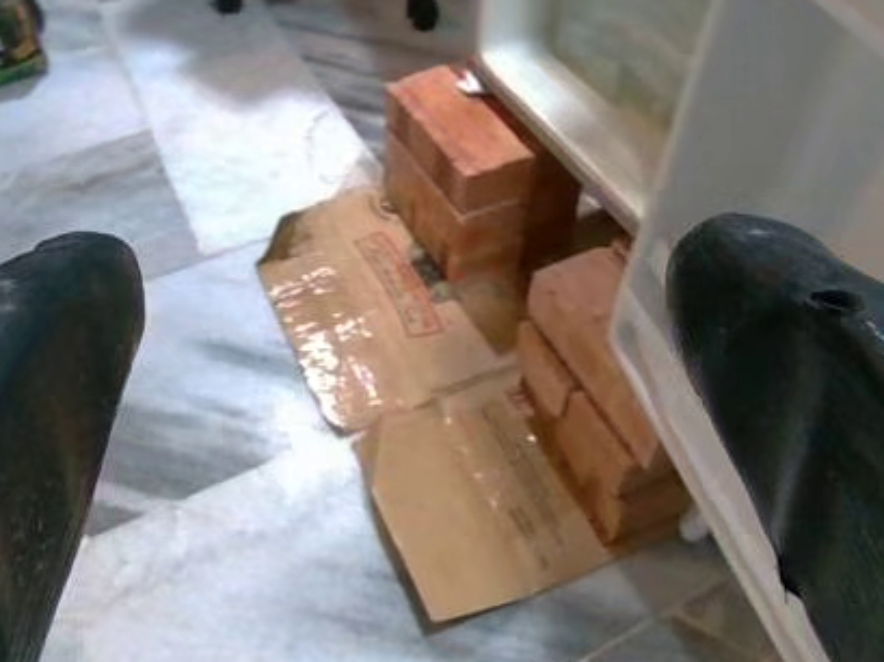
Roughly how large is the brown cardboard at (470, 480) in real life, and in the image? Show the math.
Physical size ≈ 22.0 cm
Opposite edges: (434, 403), (525, 596)
Size in pixels = √((525 − 434)² + (596 − 403)²) = 213 px
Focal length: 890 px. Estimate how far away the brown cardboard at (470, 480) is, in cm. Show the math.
Distance = focal length × physical size ÷ size in pixels = 890 × 22.0 ÷ 213 = 91.9 cm
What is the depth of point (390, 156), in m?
1.14
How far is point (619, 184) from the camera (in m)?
0.87
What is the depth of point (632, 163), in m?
0.89
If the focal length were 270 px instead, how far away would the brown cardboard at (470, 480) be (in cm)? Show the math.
Distance = focal length × physical size ÷ size in pixels = 270 × 22.0 ÷ 213 = 27.9 cm
